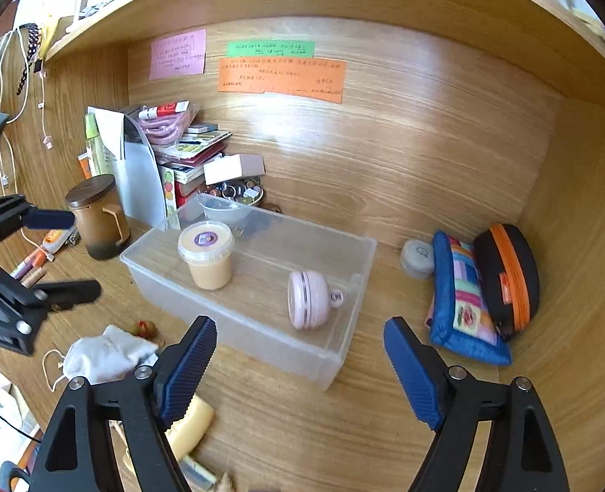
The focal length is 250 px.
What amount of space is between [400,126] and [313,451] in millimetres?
394

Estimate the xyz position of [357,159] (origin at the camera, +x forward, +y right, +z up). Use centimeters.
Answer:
(35.9, 8.2, 12.9)

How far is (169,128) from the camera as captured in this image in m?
0.323

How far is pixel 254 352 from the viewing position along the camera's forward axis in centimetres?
23.0

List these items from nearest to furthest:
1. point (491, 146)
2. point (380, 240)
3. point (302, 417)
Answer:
point (302, 417) < point (491, 146) < point (380, 240)

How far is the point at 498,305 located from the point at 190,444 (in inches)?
13.29

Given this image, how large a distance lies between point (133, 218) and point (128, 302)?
21.5cm

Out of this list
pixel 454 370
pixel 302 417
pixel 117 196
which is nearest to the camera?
pixel 454 370

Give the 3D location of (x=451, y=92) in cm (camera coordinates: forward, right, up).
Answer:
(24.9, 19.8, 20.4)

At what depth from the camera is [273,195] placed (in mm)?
441

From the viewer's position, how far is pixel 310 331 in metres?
0.278

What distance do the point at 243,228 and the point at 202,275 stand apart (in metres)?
0.102

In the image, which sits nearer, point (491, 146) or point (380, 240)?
point (491, 146)

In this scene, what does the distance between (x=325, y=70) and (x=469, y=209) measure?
11.59 inches

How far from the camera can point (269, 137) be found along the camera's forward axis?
38.4cm

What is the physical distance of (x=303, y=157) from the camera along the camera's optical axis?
386 mm

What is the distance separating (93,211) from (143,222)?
0.139 m

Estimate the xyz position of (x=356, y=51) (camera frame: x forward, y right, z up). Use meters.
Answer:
(0.263, 0.073, 0.260)

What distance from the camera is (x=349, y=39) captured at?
254 mm

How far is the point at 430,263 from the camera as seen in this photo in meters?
0.350

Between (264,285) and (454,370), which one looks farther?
(264,285)

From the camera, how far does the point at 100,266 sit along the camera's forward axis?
1.014ft
